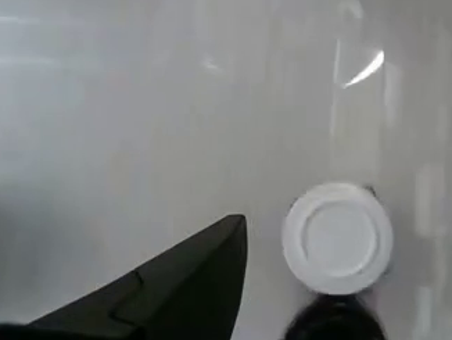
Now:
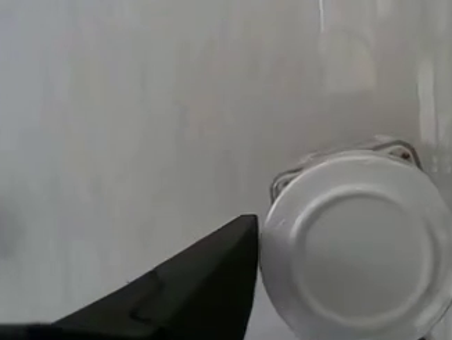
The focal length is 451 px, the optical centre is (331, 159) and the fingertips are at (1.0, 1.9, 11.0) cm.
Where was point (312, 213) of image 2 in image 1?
[311, 213]
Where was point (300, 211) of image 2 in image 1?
[304, 211]
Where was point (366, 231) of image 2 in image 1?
[339, 224]
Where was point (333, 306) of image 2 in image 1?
[321, 261]
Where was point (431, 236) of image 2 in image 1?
[376, 229]
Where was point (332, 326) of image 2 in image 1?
[319, 272]
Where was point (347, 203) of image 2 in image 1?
[329, 208]
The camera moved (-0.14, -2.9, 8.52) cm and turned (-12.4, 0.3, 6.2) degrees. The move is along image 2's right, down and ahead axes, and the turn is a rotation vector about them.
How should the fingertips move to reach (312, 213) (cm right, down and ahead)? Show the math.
Same point in image 1: (311, 213)
Lens distortion: small
Without the rotation = (311, 213) rotated by (12.4, -0.3, -6.2) degrees = (309, 117)
Disparity in y = 117 - 213 = -96 px
Pixels from centre = 117 - 159 = -42 px
Depth = (focal length · move down - pixels from centre · move ahead) / disparity = (451 · (-2.9) - (-42) · 8.52) / (-96) = (-1307.9 - (-357.84)) / (-96) = -950.06 / (-96) = 9.9 cm
Right of the camera = (x - centre x) · depth / focal length = (312 - 331) · 9.9 / 451 = -0.4 cm
Down from the camera = (y - centre y) · depth / focal length = (213 - 159) · 9.9 / 451 = 1.2 cm
From the fingertips = (right, down, depth) - fingertips = (-0.4, 1.2, 9.9) - (1.0, 1.9, 11.0) = (-1.4, -0.7, -1.1) cm
Between the fingers? maybe
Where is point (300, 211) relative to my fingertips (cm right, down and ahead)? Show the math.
Same point in image 1: (304, 211)
Lens distortion: small
Without the rotation = (304, 211) rotated by (12.4, -0.3, -6.2) degrees = (302, 116)
Disparity in y = 116 - 211 = -95 px
Pixels from centre = 116 - 159 = -43 px
Depth = (focal length · move down - pixels from centre · move ahead) / disparity = (451 · (-2.9) - (-43) · 8.52) / (-95) = (-1307.9 - (-366.36)) / (-95) = -941.54 / (-95) = 9.9 cm
Right of the camera = (x - centre x) · depth / focal length = (300 - 331) · 9.9 / 451 = -0.7 cm
Down from the camera = (y - centre y) · depth / focal length = (211 - 159) · 9.9 / 451 = 1.1 cm
From the fingertips = (right, down, depth) - fingertips = (-0.7, 1.1, 9.9) - (1.0, 1.9, 11.0) = (-1.7, -0.8, -1.1) cm
Between the fingers? maybe
